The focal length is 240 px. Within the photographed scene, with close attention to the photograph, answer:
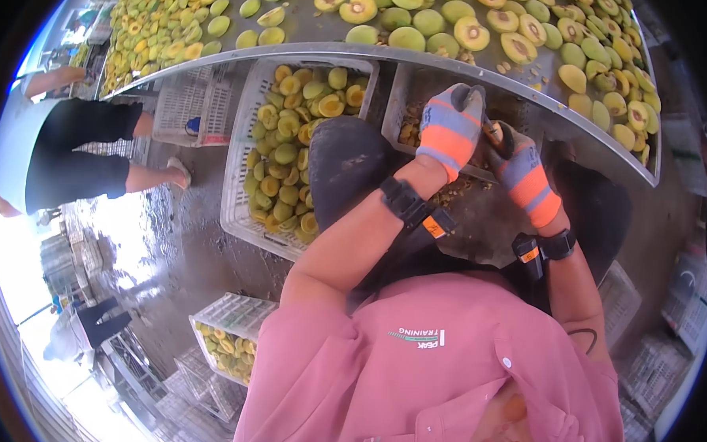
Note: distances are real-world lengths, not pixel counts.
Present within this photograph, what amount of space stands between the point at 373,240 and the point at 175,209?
134.9 cm

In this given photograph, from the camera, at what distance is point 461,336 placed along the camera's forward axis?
183 millimetres

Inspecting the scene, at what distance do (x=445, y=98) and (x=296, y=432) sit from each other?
0.346m

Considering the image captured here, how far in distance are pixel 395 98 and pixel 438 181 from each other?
0.303 m

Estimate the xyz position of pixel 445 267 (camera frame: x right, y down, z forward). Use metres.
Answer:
(0.148, 0.073, 0.366)

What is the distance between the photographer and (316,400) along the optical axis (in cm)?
13.8

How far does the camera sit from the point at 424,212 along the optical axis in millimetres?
280

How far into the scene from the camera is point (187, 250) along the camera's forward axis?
1174 millimetres

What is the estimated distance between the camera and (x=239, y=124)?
59.2cm

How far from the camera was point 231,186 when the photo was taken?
2.163 ft

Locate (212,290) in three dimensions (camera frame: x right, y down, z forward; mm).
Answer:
(-811, 388, 1180)

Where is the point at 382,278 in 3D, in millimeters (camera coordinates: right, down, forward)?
(42, 83, 341)

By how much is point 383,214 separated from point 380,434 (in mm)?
221

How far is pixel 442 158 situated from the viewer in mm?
251

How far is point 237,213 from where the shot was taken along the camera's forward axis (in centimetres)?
72.3

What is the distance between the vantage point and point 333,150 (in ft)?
0.976

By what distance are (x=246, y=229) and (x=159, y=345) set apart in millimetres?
2345
